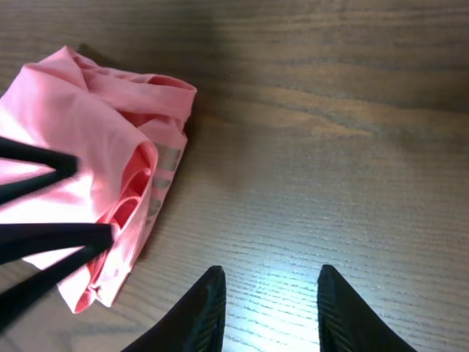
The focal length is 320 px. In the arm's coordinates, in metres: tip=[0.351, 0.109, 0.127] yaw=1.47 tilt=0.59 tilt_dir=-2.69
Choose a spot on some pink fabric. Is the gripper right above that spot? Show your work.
Pink fabric: at (102, 113)
Where the gripper would land: (336, 237)
Gap right in the picture ≈ -0.150 m
Gap up in the picture ≈ 0.084 m
Picture right, in the arm's axes = (cos(yaw), sin(yaw)) = (cos(1.47), sin(1.47)) = (0.101, 0.995)
Picture up, in the arm's axes = (-sin(yaw), cos(yaw)) = (-0.995, 0.101)
Move = gap right × picture right + gap up × picture up = -0.150 × (0.101, 0.995) + 0.084 × (-0.995, 0.101) = (-0.099, -0.141) m
Target = tip + move = (0.351, 0.109) + (-0.099, -0.141) = (0.252, -0.032) m
Distance to move = √((-0.099)² + (-0.141)²) = 0.172 m
Lined up (within 0.02 m)? 0.172 ≥ 0.02, so no
